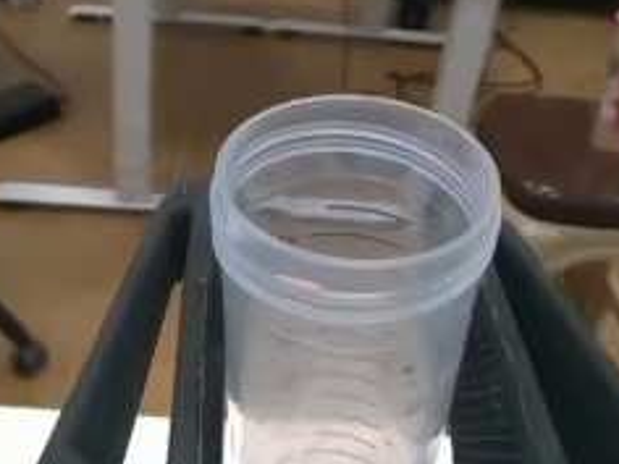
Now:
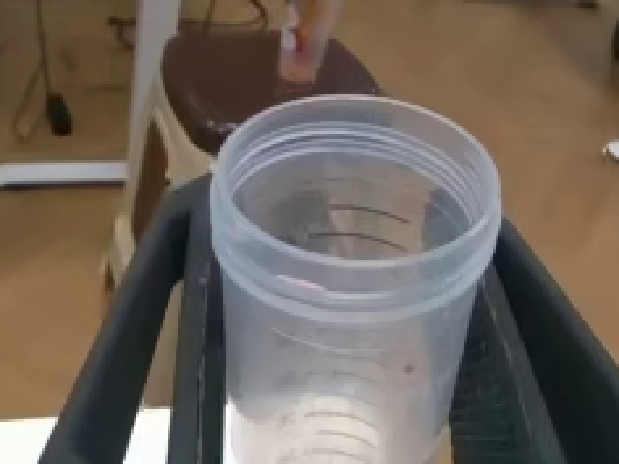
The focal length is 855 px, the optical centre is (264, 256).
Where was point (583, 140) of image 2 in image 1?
out of view
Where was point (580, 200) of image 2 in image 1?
out of view
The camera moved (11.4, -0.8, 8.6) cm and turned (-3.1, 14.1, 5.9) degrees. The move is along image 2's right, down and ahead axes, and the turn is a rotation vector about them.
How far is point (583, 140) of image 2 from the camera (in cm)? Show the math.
Same point in image 1: out of view, so can't triangulate
Depth by eye ≈ 212.9 cm
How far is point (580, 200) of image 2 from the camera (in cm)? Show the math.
Same point in image 1: out of view, so can't triangulate
Depth by eye ≈ 190.5 cm
